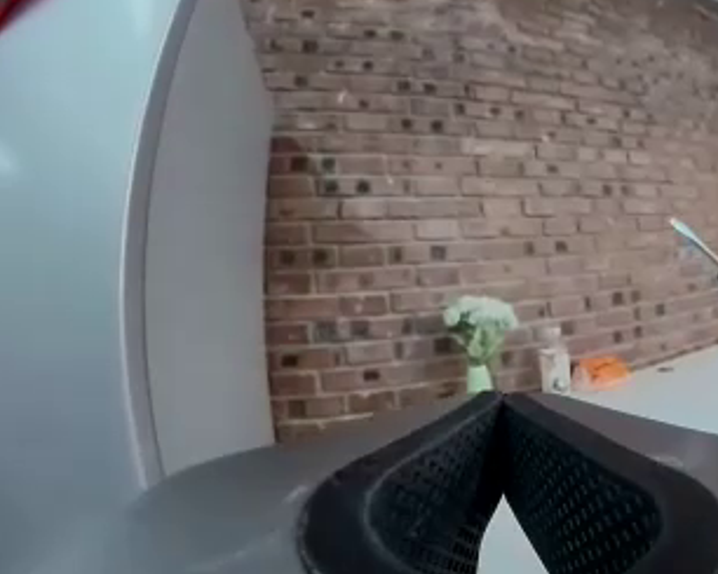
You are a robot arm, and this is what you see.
Operator: Let me know the depth of the spot at pixel (536, 123). Answer in inches. Digits only.
Robot: 34.9
Operator: Tell me the distance from the viewpoint to the spot at pixel (630, 76). Answer in inches. Digits only.
Robot: 34.6
Operator: How far into the scene is the spot at pixel (278, 160), counting from the camera, in inches? Digits only.
Robot: 35.5
Operator: Estimate how far from the lens the spot at pixel (691, 425) is. Answer in inches. Digits only.
Robot: 18.6
